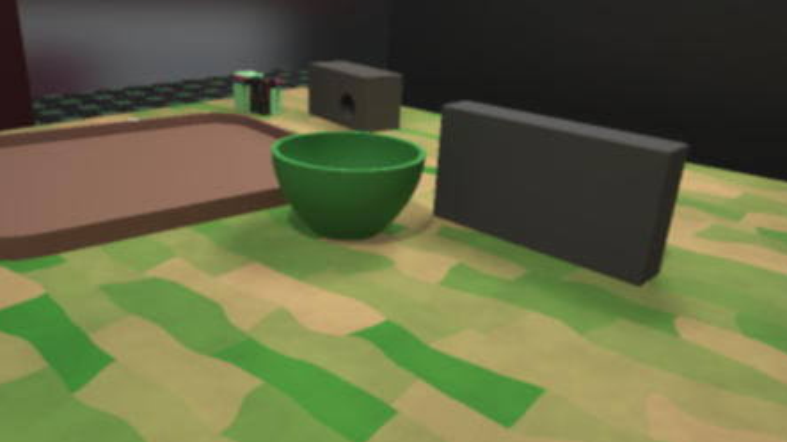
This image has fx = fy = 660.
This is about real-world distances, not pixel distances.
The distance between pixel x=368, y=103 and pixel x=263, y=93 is 0.113 m.
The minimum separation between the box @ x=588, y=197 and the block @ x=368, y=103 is 0.197 m.
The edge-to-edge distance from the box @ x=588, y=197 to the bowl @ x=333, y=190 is 0.015 m.
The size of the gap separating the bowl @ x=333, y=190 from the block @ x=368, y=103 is 0.187 m.
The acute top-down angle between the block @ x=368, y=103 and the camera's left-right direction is 52°.
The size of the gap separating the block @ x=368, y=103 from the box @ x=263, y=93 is 0.027 m.
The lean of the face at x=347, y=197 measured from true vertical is 17°.
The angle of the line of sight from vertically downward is 69°.
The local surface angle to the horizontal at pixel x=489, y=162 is 90°.
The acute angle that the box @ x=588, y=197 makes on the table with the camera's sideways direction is 42°.
